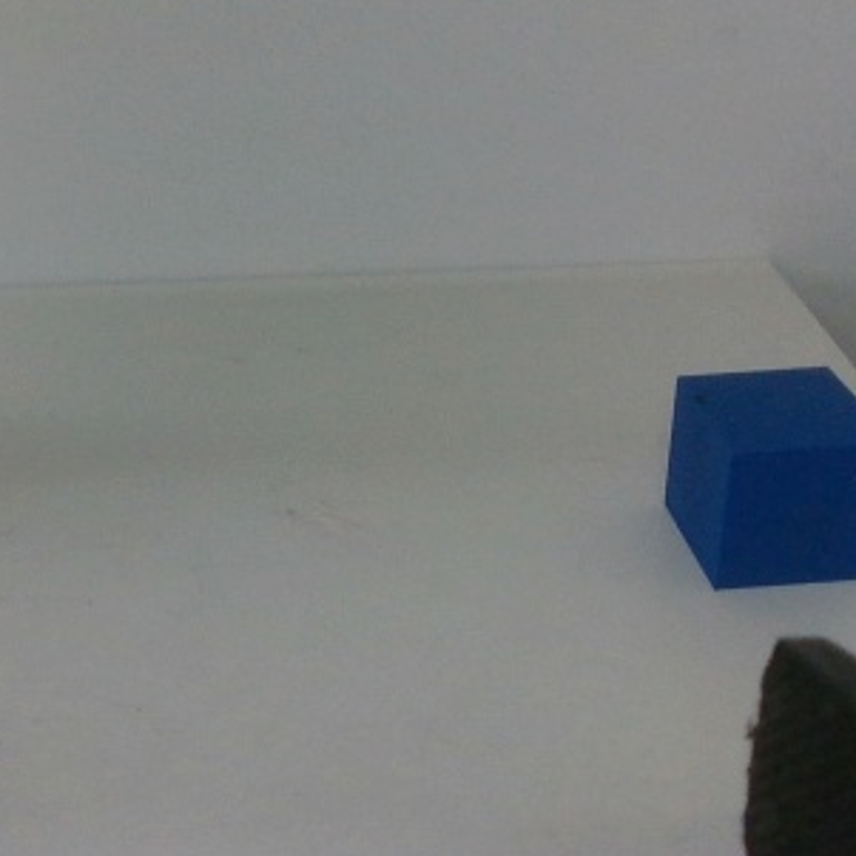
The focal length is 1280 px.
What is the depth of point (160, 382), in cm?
55.2
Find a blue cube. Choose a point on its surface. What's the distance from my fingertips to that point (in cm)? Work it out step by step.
Where the fingertips would meet: pixel (362, 731), depth ≈ 11.9 cm
Blue cube: pixel (777, 445), depth ≈ 37.8 cm
Forward = object depth − fingertip depth = 37.8 − 11.9 = 25.9 cm
Right of the fingertips ≈ 13.8 cm
Down from the fingertips ≈ -1.4 cm
Distance = √(forward² + right² + down²) = √(25.9² + 13.8² + (-1.4)²) = 29.4 cm
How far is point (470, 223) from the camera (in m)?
0.642
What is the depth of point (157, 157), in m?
0.631
